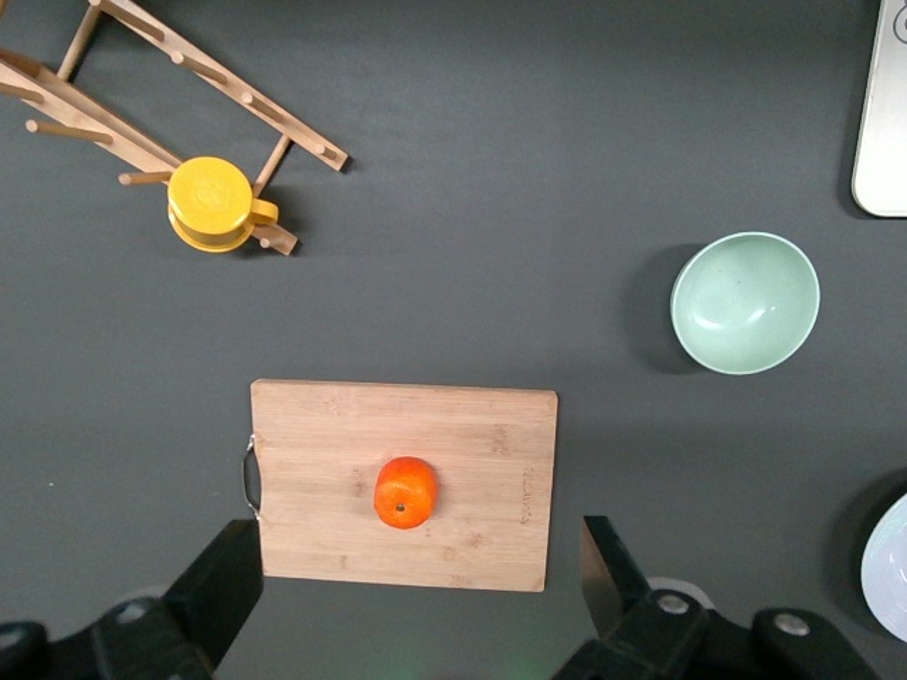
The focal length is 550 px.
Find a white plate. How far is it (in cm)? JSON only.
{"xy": [883, 574], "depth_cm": 58.8}
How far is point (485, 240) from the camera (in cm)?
56.3
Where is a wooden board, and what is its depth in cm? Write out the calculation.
Position in the image: (326, 435)
Edge pixels: (261, 479), (550, 491)
Span in the image = √((550 - 261)² + (491 - 479)²) = 289 px
True span ≈ 32.4 cm
Distance = focal length · true span / span in the image = 550 · 32.4 / 289 = 61.7 cm
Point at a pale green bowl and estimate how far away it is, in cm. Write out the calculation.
Position in the image: (744, 298)
Edge pixels: (716, 243), (777, 364)
Span in the image = √((777 - 716)² + (364 - 243)²) = 136 px
True span ≈ 13.0 cm
Distance = focal length · true span / span in the image = 550 · 13.0 / 136 = 52.6 cm
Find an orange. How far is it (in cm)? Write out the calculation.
Position in the image: (407, 485)
Edge pixels: (406, 456), (406, 527)
Span in the image = 527 - 456 = 71 px
True span ≈ 7.2 cm
Distance = focal length · true span / span in the image = 550 · 7.2 / 71 = 55.8 cm
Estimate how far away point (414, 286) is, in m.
0.576
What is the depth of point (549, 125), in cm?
53.7
